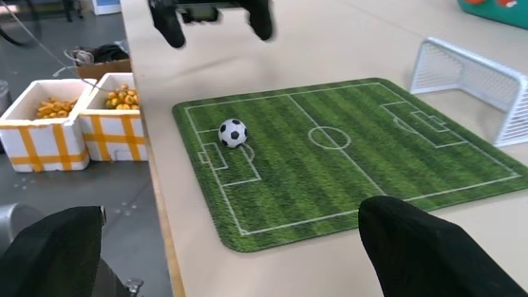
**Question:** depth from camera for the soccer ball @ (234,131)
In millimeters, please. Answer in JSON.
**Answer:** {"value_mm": 299}

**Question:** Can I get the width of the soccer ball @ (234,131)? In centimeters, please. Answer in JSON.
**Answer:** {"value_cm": 2.2}

